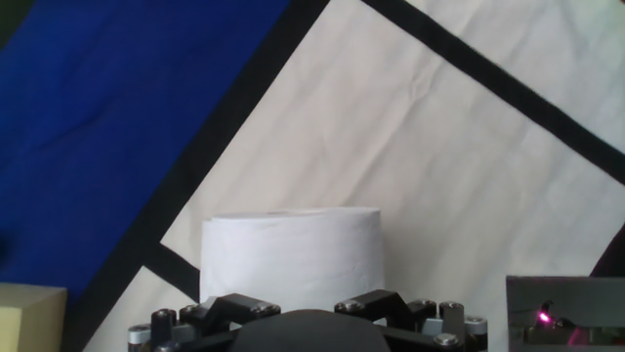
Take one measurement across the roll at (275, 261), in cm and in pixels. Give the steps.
True size: about 10.9 cm
Opposite edges: (201, 265), (382, 256)
Size in pixels = sqrt((382 - 201)^2 + (265 - 256)^2) = 181 px
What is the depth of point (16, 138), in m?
0.334
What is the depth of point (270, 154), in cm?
34.4
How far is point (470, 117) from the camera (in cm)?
35.3
